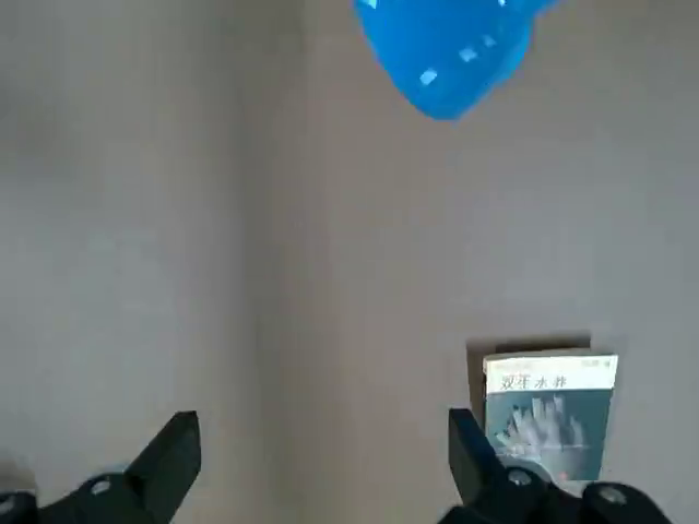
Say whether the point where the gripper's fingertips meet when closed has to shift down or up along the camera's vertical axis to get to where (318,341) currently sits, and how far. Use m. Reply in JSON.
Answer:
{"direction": "down", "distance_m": 0.051}

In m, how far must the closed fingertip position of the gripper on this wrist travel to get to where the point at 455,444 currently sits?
0.048

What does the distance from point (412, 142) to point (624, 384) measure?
0.437 metres

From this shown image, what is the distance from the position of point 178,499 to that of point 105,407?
1.970 ft

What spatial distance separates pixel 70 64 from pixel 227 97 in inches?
7.80

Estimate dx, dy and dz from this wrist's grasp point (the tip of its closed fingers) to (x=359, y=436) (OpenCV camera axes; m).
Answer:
(0.021, 0.194, 0.452)

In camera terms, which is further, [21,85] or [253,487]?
[253,487]

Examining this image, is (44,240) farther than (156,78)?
Yes

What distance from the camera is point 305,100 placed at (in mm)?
514

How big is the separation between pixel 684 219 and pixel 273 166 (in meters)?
0.517

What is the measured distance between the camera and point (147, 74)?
1.688 feet

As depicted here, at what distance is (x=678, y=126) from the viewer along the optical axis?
49.9cm

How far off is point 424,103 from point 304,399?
48.3 centimetres

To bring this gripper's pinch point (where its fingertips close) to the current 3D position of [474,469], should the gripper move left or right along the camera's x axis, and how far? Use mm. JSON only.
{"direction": "right", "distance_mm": 40}

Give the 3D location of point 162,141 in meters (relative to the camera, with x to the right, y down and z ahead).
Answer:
(-0.238, -0.155, 0.531)

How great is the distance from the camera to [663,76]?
488 millimetres

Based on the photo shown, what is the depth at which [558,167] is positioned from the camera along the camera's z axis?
1.695ft

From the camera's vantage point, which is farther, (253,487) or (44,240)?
(253,487)

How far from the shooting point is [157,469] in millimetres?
109

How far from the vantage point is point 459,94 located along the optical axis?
0.213 meters

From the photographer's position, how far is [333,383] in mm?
592

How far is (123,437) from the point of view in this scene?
624 millimetres

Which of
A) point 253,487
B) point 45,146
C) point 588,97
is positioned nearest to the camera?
point 588,97

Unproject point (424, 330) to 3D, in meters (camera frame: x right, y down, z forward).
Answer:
(0.099, 0.090, 0.570)

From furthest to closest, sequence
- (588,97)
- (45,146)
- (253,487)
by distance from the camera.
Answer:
1. (253,487)
2. (45,146)
3. (588,97)

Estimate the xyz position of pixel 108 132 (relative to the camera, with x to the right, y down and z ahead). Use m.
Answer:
(-0.307, -0.166, 0.531)

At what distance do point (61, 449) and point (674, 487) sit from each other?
0.900 metres
